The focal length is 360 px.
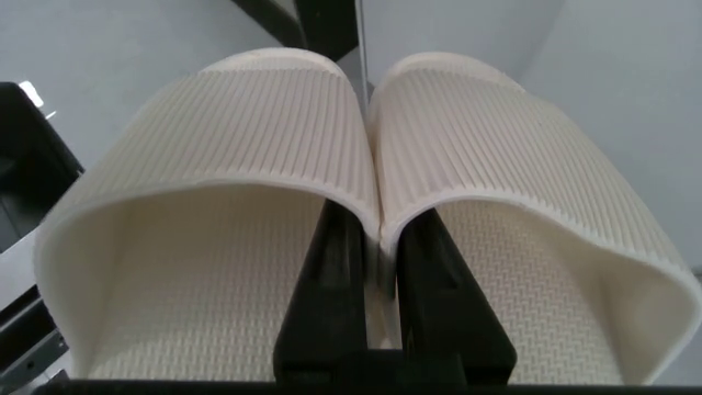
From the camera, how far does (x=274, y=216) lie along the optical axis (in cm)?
14.9

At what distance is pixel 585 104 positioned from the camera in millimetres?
354

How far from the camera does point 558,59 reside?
34.3 centimetres

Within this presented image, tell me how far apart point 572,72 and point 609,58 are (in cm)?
3.7

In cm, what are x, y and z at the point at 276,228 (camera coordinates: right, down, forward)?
(-3.0, 1.3, 14.6)

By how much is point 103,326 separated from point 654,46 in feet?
1.292

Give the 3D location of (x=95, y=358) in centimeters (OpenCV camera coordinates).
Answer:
(-8.7, 5.5, 12.1)

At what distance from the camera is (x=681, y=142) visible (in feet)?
1.031

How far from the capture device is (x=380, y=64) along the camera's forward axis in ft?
1.954

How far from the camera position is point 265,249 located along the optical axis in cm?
14.0

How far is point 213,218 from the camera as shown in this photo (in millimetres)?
149

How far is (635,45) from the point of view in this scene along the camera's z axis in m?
0.286

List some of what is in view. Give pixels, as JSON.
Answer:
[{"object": "white slippers", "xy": [362, 165]}]
